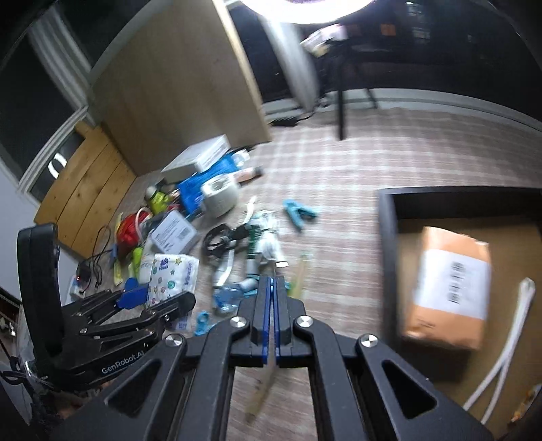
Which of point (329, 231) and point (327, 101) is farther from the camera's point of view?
point (327, 101)

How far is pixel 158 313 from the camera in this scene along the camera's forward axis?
0.130 m

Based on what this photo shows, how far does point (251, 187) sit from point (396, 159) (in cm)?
24.6

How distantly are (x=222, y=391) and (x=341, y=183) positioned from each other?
0.960 ft

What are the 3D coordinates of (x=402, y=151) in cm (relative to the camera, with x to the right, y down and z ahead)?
(21.4, -12.3, 27.7)

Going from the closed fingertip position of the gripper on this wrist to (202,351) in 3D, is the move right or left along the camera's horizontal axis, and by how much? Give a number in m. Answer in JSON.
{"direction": "left", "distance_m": 0.026}

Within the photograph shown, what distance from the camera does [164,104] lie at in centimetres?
39.9

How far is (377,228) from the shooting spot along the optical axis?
0.763ft

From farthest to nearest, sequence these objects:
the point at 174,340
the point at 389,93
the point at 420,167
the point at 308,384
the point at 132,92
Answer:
the point at 132,92 → the point at 389,93 → the point at 420,167 → the point at 308,384 → the point at 174,340

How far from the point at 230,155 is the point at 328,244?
24.7 cm

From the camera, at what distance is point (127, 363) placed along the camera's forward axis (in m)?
0.081

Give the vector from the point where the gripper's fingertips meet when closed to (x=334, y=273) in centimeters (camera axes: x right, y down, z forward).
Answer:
(7.0, 1.6, 9.6)

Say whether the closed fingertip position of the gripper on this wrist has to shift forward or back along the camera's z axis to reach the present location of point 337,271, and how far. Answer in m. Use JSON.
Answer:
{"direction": "forward", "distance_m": 0.096}

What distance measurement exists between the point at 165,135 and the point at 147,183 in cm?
17.5

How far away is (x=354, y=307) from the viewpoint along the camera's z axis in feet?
0.644

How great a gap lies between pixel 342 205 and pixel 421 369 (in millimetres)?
225

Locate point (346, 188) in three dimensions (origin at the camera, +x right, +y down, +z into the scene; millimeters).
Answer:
(106, -54, 281)

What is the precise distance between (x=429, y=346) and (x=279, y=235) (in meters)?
0.229

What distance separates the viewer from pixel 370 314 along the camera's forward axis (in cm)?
18.5

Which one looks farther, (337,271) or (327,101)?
(327,101)

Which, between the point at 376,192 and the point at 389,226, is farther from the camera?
the point at 376,192

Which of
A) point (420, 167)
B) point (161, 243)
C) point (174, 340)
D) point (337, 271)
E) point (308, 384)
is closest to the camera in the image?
point (174, 340)

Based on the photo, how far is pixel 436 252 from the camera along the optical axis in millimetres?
146

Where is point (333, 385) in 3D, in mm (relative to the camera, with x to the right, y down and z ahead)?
(18, 46, 45)

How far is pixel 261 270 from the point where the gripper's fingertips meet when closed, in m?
0.134

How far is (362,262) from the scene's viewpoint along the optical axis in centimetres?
21.9

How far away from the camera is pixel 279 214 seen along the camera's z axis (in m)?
0.300
